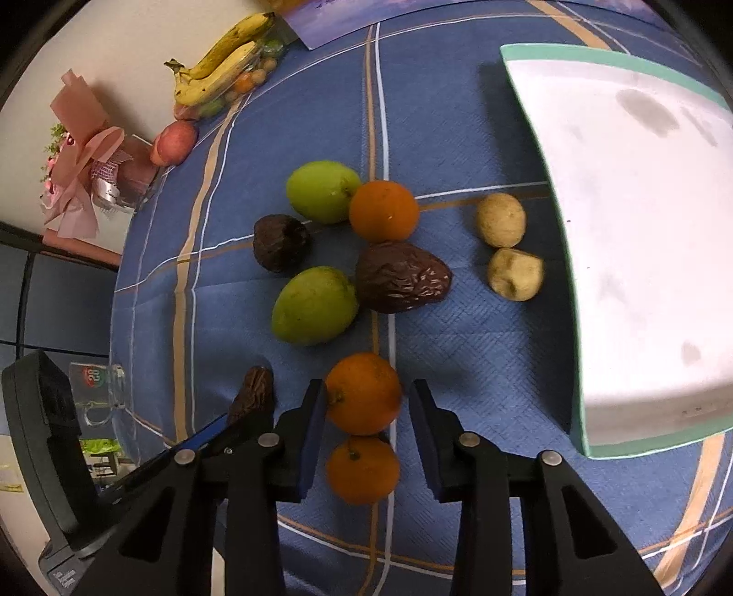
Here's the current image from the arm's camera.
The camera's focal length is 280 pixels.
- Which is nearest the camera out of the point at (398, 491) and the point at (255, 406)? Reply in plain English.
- The point at (398, 491), I think.
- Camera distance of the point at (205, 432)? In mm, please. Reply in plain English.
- Around 161mm.
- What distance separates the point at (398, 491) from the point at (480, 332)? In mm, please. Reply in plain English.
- roughly 94mm
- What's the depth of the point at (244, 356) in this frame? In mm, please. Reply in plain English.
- Maybe 193mm.
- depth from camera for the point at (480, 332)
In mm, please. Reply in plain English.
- Its depth is about 124mm.
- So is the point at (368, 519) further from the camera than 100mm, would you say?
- Yes.
